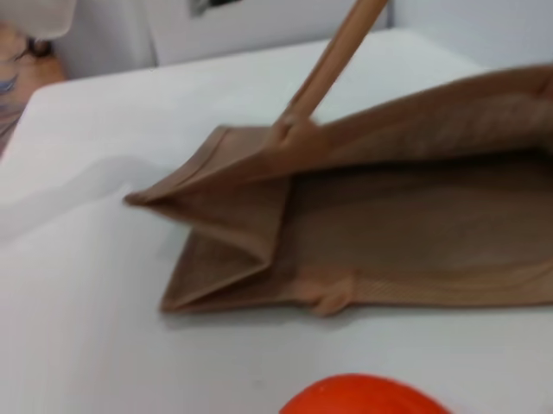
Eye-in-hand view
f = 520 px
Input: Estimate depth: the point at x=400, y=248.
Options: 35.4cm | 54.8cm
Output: 35.4cm
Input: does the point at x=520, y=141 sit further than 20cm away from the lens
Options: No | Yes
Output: Yes
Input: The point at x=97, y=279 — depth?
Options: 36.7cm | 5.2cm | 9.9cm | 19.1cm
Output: 36.7cm
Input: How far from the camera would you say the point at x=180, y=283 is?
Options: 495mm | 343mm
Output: 343mm
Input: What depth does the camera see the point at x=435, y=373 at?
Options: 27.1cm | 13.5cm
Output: 27.1cm
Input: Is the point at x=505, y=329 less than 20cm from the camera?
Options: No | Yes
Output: No
